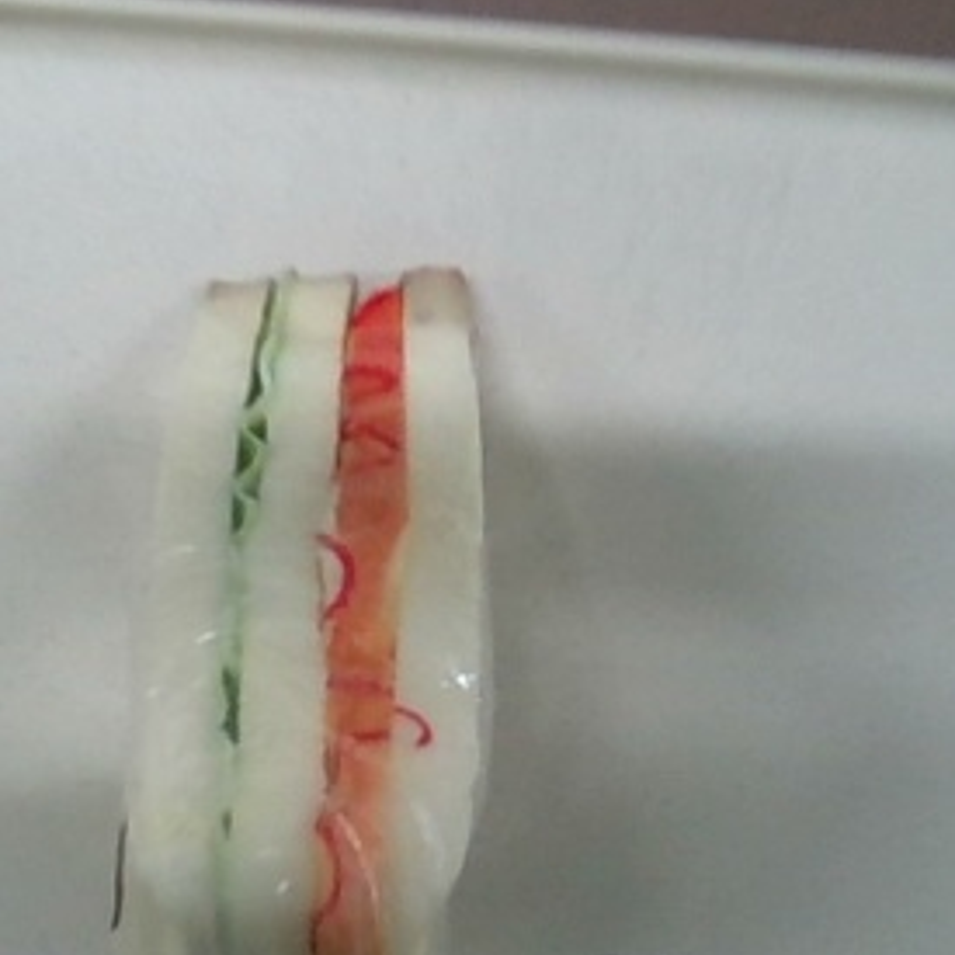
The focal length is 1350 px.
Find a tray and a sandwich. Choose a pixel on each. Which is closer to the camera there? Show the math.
Tray: at (883, 397), depth ≈ 24.2 cm
Sandwich: at (293, 744), depth ≈ 17.5 cm
Depths: 17.5 < 24.2
Answer: sandwich
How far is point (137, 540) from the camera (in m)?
0.25
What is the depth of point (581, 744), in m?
0.26
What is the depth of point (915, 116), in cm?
23.0
